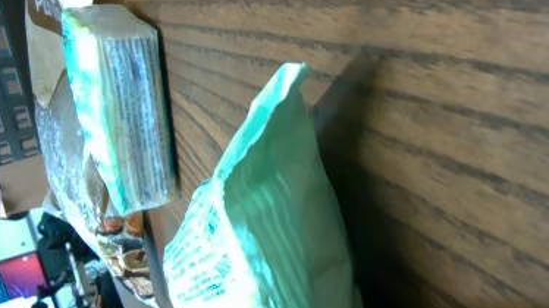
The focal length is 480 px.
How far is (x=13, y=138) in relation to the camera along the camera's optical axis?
1.663 feet

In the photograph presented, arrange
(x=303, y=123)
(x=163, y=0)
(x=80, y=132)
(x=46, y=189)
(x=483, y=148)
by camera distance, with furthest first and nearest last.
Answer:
(x=46, y=189) → (x=80, y=132) → (x=163, y=0) → (x=303, y=123) → (x=483, y=148)

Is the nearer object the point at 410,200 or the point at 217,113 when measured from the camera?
the point at 410,200

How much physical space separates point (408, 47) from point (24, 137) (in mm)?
518

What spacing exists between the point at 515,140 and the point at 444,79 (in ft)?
0.044

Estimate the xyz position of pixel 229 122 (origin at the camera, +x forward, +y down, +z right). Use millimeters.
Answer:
(138, -9, -12)

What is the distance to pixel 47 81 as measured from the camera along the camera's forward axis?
32.0cm

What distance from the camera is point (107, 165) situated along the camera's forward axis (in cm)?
19.8

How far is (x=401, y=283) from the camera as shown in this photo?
0.081 metres

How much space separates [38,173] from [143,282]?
0.666 meters

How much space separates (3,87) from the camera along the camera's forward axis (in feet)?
1.583

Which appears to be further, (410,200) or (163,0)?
(163,0)

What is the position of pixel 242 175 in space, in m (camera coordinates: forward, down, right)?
(0.073, 0.003, -0.005)

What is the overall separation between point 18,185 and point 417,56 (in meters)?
0.942

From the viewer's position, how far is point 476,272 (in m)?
0.064

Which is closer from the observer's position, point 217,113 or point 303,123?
point 303,123

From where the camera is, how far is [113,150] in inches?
7.49

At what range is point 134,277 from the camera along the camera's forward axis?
1.024 ft

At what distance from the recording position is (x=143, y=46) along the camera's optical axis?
0.588ft

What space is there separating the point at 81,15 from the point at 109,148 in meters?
0.052

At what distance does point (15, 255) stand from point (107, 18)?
3990 mm

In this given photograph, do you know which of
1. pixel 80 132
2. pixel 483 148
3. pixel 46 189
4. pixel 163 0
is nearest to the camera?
pixel 483 148

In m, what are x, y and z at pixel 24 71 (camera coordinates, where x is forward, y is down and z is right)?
(0.484, -0.077, -0.233)
